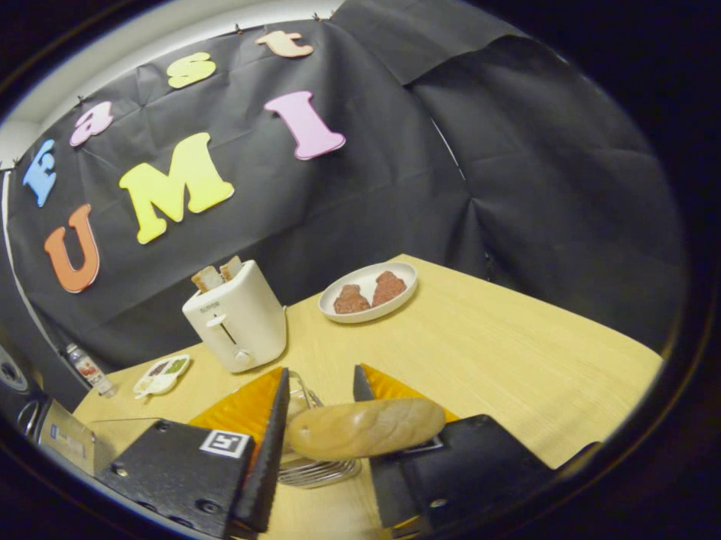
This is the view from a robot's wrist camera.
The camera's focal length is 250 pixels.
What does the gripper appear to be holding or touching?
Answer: A bread roll
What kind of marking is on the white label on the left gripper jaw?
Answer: A black-and-white square marker
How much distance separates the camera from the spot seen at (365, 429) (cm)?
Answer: 5.6
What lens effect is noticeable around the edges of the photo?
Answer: Fisheye distortion with dark, rounded edges
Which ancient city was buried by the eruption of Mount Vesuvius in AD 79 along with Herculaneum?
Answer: Pompeii was buried by that eruption.
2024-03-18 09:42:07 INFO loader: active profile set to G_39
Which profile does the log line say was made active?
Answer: The active profile was set to G_39.
